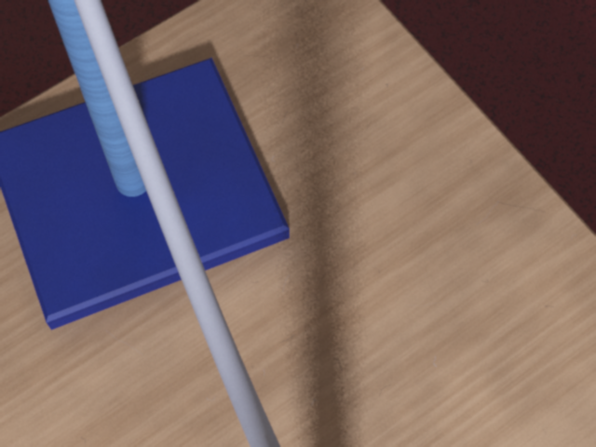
Which is further off, point <144, 132> or point <68, 63>? Tell me briefly.
Ranking point <144, 132> and point <68, 63> by depth, the farther comes out as point <68, 63>.
Depth reading at point <72, 216>? Tell me briefly.
From the viewpoint of this photo, point <72, 216> is 18.6 inches away.
Report the depth value at point <159, 123>. Tell me briefly.
Point <159, 123> lies at roughly 19.4 inches from the camera.
